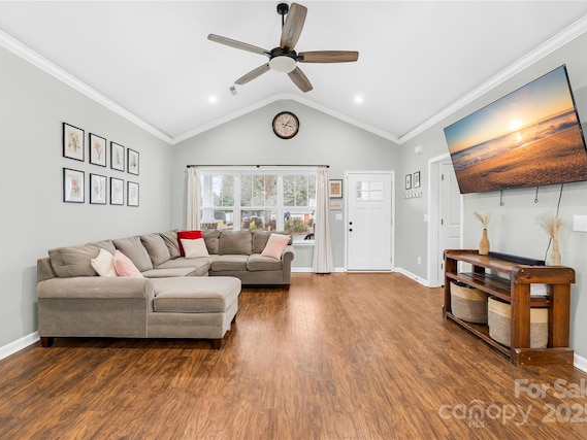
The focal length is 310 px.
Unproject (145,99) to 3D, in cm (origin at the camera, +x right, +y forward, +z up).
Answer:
(-205, 424, 168)

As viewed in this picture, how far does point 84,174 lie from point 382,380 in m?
3.66

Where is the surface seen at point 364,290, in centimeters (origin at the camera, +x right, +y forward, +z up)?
(108, 467, -107)

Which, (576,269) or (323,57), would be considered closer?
(576,269)

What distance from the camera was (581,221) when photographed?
2.30 metres

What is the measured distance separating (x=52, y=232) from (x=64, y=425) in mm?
2002

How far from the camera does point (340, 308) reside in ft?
12.3

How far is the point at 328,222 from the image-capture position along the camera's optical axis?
5.91 m

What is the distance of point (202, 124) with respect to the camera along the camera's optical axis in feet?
19.5

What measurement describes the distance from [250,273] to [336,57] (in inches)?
127

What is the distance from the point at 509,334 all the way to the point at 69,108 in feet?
15.3

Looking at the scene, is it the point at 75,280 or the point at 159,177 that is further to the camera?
the point at 159,177

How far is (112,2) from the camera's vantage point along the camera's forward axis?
2546 millimetres

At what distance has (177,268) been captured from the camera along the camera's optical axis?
3.97 metres

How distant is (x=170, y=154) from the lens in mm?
6027

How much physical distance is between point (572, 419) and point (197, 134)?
623cm

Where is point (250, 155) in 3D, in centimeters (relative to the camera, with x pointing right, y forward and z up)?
(-86, 605, 128)

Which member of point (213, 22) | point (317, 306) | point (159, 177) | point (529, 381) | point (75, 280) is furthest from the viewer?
point (159, 177)

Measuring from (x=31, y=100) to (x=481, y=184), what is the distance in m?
4.47

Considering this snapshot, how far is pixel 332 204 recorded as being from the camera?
19.9 feet

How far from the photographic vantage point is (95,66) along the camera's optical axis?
126 inches

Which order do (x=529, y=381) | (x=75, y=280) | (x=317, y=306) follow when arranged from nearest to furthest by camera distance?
(x=529, y=381)
(x=75, y=280)
(x=317, y=306)

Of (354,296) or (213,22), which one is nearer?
(213,22)
